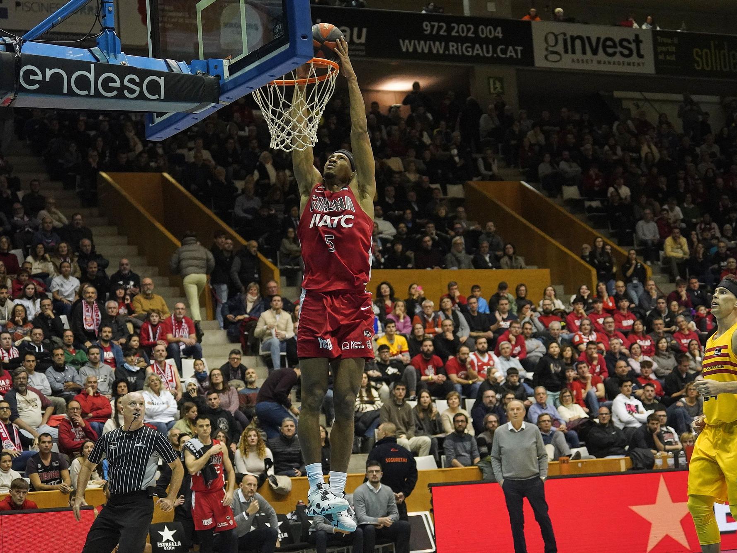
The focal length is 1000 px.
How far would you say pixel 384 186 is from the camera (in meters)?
20.8

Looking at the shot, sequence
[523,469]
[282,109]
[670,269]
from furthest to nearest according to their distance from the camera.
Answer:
1. [670,269]
2. [523,469]
3. [282,109]

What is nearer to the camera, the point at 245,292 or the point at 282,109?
the point at 282,109

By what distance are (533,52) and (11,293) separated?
46.4ft

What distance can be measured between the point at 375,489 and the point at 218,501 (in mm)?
1860

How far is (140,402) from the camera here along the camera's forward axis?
851 cm

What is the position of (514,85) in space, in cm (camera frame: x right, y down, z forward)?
(368, -481, 2528)

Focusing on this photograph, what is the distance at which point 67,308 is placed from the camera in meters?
14.7

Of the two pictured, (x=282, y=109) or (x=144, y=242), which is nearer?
(x=282, y=109)

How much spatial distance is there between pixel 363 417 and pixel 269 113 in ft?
24.3

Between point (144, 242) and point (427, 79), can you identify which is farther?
point (427, 79)

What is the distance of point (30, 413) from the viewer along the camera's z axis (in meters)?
12.4

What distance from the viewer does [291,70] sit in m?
6.58

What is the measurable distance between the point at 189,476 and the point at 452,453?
3818 mm

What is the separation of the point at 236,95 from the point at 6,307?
8.20 meters

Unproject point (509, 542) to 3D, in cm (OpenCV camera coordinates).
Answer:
(165, 312, 1175)

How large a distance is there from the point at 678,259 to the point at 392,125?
7.04 m

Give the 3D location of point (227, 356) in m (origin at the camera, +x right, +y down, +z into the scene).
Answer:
(-2.29, 1.29, 16.20)

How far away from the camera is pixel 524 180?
79.8 ft

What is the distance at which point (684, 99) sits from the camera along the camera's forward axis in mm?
28425

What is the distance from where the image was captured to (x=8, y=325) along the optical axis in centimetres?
1368

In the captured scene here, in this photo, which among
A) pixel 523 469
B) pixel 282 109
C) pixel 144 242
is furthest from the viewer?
pixel 144 242

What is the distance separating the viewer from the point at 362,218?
6.12 m
